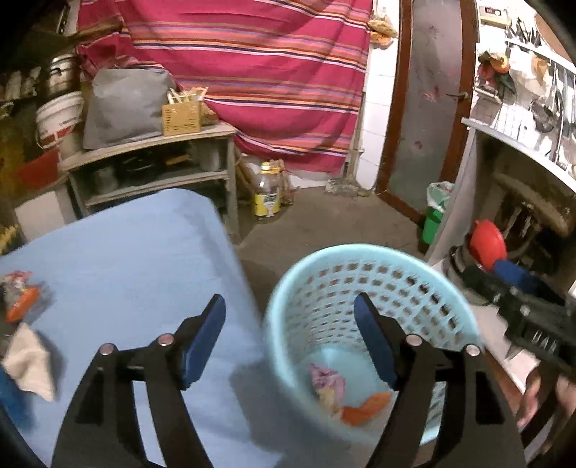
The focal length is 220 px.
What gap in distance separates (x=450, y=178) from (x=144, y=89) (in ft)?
5.466

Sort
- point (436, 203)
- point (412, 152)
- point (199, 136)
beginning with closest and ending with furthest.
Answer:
1. point (199, 136)
2. point (436, 203)
3. point (412, 152)

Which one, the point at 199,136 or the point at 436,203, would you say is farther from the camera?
the point at 436,203

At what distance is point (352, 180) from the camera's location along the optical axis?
172.3 cm

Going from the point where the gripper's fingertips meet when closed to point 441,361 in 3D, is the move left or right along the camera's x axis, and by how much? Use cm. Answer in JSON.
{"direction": "right", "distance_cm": 5.8}

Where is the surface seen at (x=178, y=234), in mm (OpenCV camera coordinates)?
(-169, -2, 311)

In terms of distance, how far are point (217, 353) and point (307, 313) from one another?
0.154 meters

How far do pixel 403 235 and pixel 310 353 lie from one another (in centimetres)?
115.9

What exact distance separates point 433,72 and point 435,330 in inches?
59.81

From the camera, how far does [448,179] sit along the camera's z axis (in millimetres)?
1090

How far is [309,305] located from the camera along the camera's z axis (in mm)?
292

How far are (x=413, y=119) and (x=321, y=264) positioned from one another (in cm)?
147.8

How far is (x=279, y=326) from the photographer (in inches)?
7.11

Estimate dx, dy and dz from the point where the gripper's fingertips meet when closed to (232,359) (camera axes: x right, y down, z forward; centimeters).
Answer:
(-5.0, 7.6, 4.2)

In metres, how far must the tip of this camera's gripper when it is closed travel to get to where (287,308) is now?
0.089

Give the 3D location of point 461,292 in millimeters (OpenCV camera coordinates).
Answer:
(667, 215, 641)

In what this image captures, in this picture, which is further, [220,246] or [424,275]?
[220,246]

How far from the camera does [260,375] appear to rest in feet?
0.536

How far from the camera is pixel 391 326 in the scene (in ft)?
0.262

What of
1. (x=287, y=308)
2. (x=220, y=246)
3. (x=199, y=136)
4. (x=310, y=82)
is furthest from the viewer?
(x=310, y=82)

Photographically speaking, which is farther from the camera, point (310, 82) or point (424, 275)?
point (310, 82)

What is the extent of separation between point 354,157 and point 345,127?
304 mm

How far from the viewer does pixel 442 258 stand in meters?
0.828

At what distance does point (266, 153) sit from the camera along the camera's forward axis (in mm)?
1301

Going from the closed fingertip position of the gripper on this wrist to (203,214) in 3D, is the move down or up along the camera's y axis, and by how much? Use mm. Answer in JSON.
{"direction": "up", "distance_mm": 75}

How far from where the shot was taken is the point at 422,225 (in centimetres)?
136.8

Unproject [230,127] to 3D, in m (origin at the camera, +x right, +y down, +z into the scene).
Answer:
(-0.241, -0.456, 0.830)
